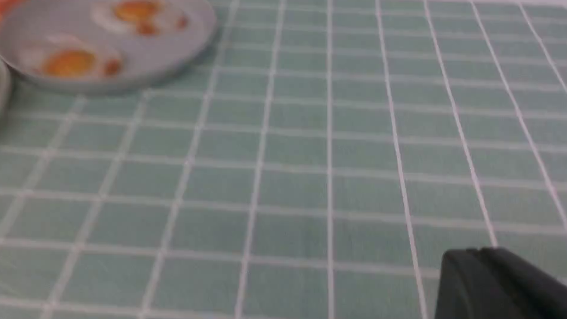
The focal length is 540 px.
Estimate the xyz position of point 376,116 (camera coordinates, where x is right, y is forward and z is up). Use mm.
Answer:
(71, 417, 33)

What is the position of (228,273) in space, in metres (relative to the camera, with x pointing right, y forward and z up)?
(-0.030, 0.299, -0.064)

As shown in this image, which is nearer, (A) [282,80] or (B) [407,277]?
(B) [407,277]

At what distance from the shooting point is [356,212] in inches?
13.33

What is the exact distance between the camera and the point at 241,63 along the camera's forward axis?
1.523 feet

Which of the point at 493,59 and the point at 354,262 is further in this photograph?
the point at 493,59

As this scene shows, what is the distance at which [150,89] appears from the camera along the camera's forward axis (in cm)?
43.0

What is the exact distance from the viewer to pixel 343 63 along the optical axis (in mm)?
471

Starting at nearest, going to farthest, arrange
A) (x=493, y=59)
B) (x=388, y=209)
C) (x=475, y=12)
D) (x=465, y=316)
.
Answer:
(x=465, y=316)
(x=388, y=209)
(x=493, y=59)
(x=475, y=12)

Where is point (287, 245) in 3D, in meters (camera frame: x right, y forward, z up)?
(0.002, 0.316, -0.050)

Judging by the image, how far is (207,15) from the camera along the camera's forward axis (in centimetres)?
50.4

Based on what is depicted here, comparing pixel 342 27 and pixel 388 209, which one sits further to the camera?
pixel 342 27

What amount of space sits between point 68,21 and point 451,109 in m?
0.349

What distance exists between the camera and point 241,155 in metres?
0.374

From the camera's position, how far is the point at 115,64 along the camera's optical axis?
0.440 metres

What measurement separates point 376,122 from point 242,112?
0.101m

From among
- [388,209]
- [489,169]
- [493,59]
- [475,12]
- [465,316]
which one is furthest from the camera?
[475,12]

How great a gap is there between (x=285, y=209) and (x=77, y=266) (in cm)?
12.6

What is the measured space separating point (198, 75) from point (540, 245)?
280 mm

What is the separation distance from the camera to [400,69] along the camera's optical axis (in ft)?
1.535

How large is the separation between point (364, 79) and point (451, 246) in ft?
0.589

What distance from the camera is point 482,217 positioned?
1.122 ft

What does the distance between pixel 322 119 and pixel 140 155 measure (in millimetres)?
137
